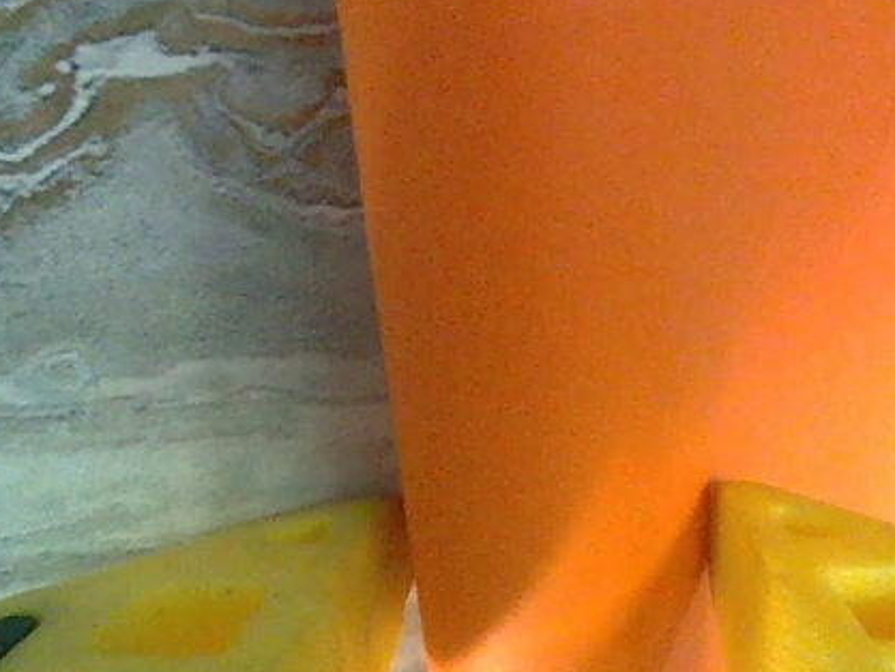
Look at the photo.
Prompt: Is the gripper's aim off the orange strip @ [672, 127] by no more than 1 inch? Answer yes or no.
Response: No

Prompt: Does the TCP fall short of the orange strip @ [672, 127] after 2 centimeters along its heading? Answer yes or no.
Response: No

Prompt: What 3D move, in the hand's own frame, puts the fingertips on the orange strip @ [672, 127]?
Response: 1.2 centimeters to the right, 4.4 centimeters up, 0.9 centimeters forward

